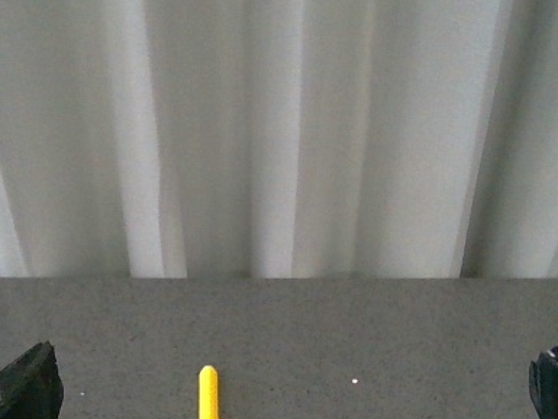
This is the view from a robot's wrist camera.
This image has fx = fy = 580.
Along the optical axis, what's the offset from the point at column 158, row 389 to the point at column 245, row 81?
Options: 33.3 cm | 10.6 cm | 18.8 cm
10.6 cm
Tell me how far it is between the point at column 407, row 353 and the point at column 345, row 141.
Options: 23.0 cm | 40.6 cm | 13.0 cm
23.0 cm
Estimate depth: the point at column 348, row 23.
Options: 121.5 cm | 56.4 cm
56.4 cm
I'd like the distance from the camera to the point at column 345, row 141.
Options: 187.2 cm | 130.2 cm | 90.6 cm | 63.1 cm
63.1 cm
Find the depth of the point at column 407, row 353.
Options: 54.7 cm | 107.5 cm | 415.3 cm | 211.3 cm
54.7 cm
